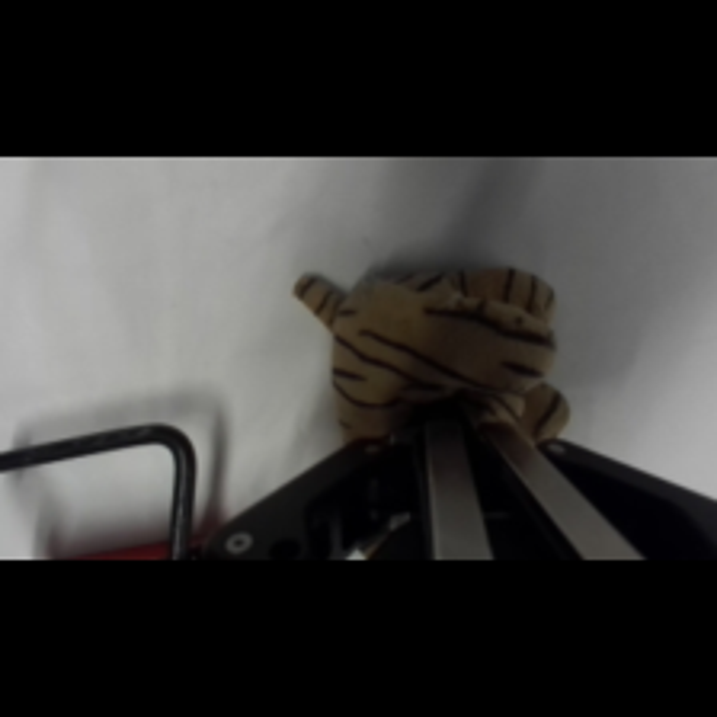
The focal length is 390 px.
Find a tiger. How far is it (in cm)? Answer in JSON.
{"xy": [484, 340], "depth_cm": 12.9}
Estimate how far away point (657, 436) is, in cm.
17.7
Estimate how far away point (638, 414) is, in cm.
17.5
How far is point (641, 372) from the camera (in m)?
0.17
